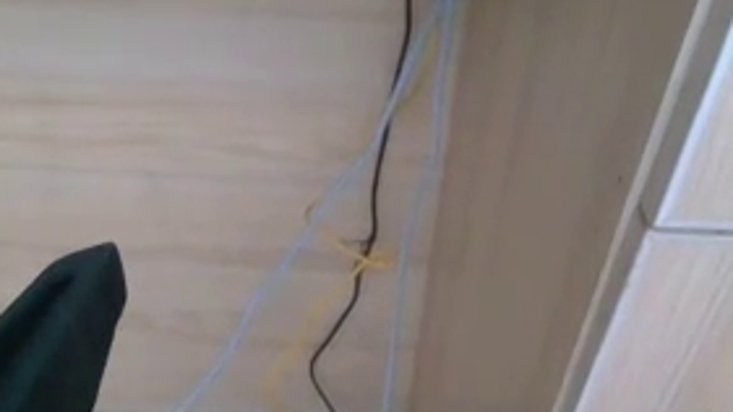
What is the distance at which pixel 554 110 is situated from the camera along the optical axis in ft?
1.580

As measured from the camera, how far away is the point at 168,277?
1.037m

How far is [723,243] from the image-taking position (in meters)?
0.315

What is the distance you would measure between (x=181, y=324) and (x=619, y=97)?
0.806 metres

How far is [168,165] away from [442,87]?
295 mm

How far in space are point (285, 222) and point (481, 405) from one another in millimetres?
396

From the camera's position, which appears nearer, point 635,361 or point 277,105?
point 635,361

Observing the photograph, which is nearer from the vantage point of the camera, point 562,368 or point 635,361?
point 635,361

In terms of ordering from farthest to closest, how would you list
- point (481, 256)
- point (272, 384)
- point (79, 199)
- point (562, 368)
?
point (272, 384)
point (79, 199)
point (481, 256)
point (562, 368)

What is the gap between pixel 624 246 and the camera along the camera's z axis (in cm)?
34.2

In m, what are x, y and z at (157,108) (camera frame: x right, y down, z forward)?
(-0.201, -0.090, 0.891)

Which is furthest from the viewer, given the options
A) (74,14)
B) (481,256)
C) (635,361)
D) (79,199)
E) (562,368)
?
(79,199)

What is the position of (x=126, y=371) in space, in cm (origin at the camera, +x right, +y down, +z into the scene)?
(-30.9, 21.9, 114.7)

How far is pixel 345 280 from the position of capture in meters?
1.029

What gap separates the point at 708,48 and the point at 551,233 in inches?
7.84

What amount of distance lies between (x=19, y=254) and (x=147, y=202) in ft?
0.578

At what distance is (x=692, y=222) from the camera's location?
0.309m

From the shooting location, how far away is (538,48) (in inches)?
20.94

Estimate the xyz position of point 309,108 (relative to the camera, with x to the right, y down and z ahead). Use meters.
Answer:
(-0.054, -0.091, 0.888)

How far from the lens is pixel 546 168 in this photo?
49.1 centimetres

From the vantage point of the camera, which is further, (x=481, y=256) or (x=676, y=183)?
(x=481, y=256)

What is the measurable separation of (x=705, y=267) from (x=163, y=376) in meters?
0.933

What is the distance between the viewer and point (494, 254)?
61.5cm
